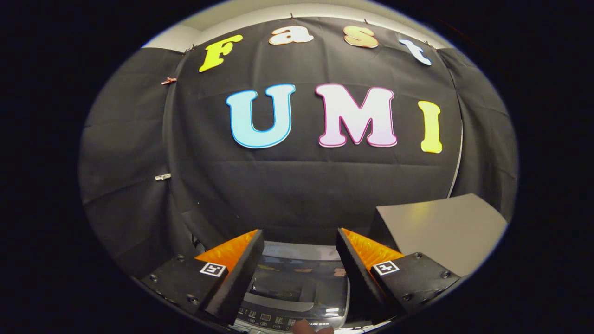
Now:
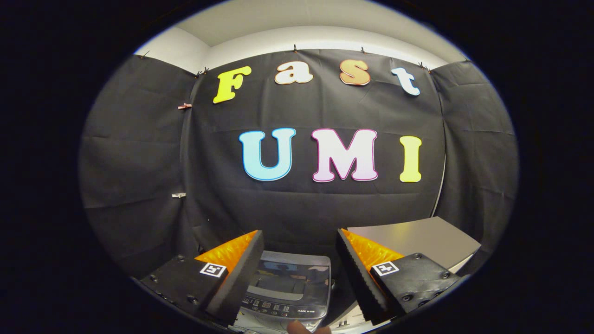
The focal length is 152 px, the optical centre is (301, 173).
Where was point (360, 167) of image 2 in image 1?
[377, 130]
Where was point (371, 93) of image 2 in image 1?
[381, 55]
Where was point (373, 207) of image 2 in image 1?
[392, 180]
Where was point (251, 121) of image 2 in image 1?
[241, 82]
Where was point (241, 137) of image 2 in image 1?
[229, 100]
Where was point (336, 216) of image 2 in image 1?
[349, 192]
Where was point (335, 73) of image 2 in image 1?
[339, 36]
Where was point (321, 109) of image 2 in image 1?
[326, 65]
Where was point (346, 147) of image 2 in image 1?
[359, 105]
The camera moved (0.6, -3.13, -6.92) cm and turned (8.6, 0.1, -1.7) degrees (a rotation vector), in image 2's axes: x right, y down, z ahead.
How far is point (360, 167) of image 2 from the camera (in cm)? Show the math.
Same point in image 1: (377, 130)
Lens distortion: too large to triangulate
Estimated depth ≈ 31.2 cm
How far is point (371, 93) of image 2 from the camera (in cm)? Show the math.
Same point in image 1: (381, 55)
Lens distortion: too large to triangulate
Estimated depth ≈ 29.5 cm
